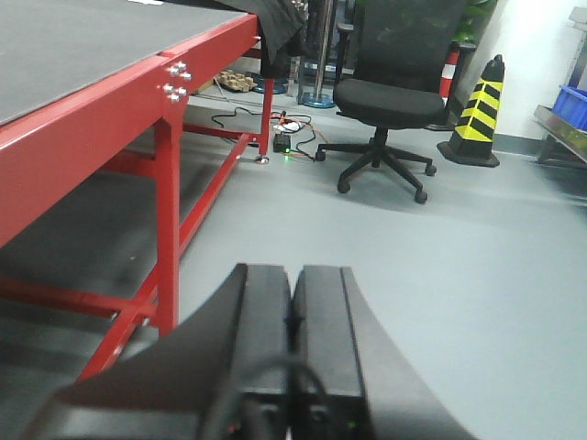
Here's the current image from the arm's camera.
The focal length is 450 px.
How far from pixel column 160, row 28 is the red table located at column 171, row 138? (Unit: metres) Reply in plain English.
As the crow flies, the red table located at column 171, row 138 to pixel column 160, row 28 is 0.37 m.
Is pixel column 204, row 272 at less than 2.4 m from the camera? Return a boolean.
true
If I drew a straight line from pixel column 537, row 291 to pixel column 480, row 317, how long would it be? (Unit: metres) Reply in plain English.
Taking depth into account, pixel column 537, row 291 and pixel column 480, row 317 are 0.34 m apart.
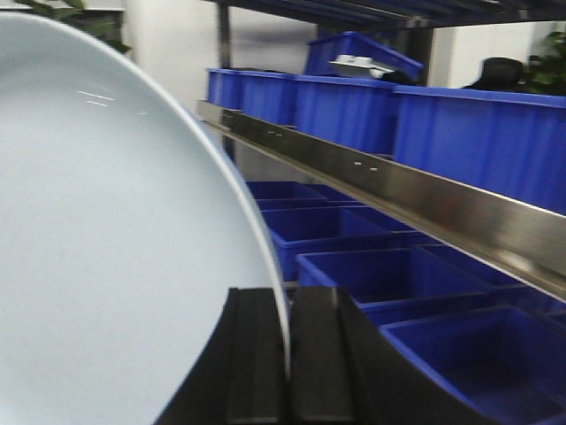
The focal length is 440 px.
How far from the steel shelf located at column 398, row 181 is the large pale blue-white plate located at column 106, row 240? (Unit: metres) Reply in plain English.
As the crow flies, the large pale blue-white plate located at column 106, row 240 to the steel shelf located at column 398, row 181 is 0.70 m.
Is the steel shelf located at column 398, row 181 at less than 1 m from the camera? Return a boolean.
true
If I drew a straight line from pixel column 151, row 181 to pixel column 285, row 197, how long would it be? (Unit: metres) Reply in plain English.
Taking depth into account, pixel column 151, row 181 and pixel column 285, row 197 are 2.21 m apart.
